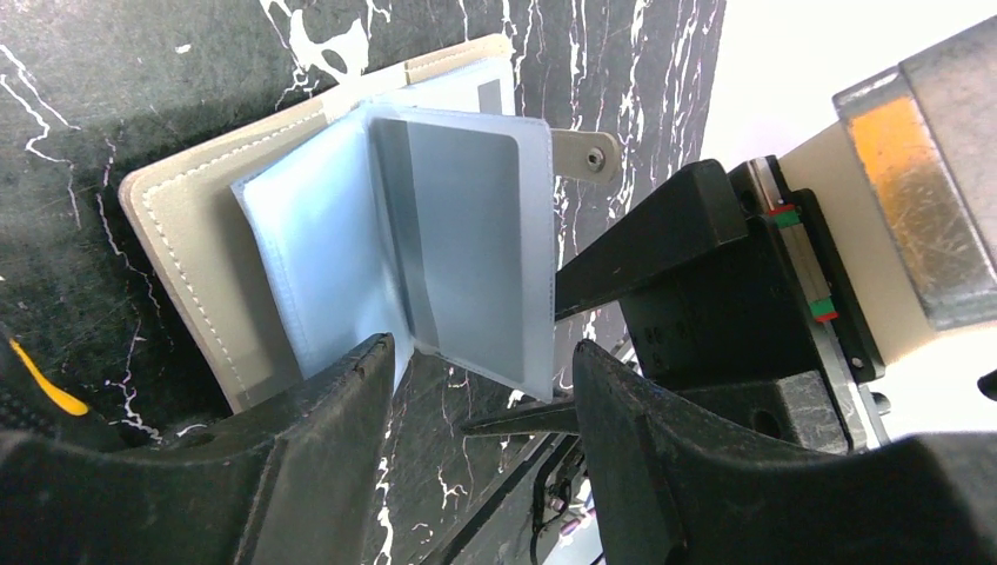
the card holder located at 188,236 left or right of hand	left
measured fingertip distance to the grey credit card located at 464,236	3.3 cm
